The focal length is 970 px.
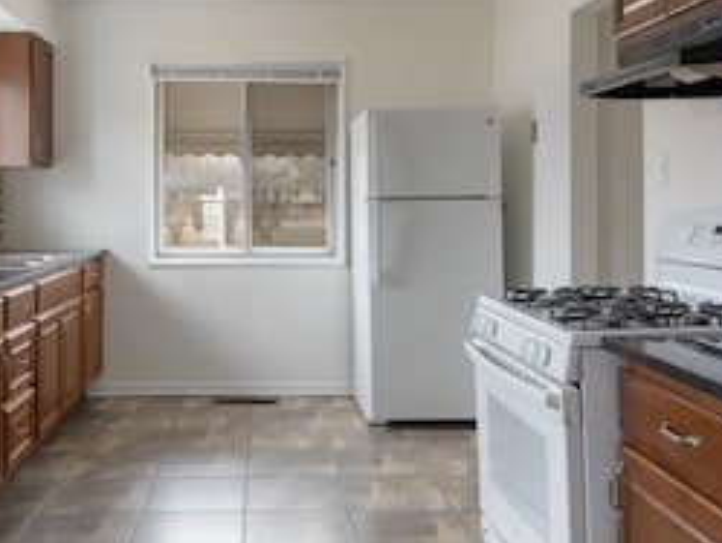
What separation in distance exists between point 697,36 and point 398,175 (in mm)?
2833

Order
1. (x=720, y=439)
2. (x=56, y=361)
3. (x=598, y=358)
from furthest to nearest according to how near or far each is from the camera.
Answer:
(x=56, y=361) → (x=598, y=358) → (x=720, y=439)

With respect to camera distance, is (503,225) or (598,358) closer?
(598,358)

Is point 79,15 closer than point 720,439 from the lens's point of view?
No

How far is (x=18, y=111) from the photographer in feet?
15.8

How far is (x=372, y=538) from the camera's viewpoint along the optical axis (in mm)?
3446

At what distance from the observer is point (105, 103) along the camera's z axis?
5495 mm

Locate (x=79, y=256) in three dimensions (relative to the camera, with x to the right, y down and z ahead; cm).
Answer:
(-147, -8, 493)

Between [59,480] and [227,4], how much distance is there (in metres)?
2.92

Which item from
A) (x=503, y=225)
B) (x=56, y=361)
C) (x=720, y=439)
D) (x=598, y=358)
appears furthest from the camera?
(x=503, y=225)

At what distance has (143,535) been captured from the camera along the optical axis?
134 inches

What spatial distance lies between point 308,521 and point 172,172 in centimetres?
277

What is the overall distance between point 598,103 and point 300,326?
2.16m

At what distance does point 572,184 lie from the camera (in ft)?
14.8

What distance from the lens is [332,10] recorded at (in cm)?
564

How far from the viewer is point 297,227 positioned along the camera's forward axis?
586 cm

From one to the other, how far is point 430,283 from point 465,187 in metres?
0.52

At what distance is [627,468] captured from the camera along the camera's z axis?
7.12ft

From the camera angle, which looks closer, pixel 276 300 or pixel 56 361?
pixel 56 361

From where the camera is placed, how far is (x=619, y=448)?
222cm

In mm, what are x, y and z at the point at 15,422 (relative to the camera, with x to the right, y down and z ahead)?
(-1357, 591, 3711)

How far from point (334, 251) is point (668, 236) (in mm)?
2811

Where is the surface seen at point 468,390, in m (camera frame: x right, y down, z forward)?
(0.53, 0.60, 5.06)
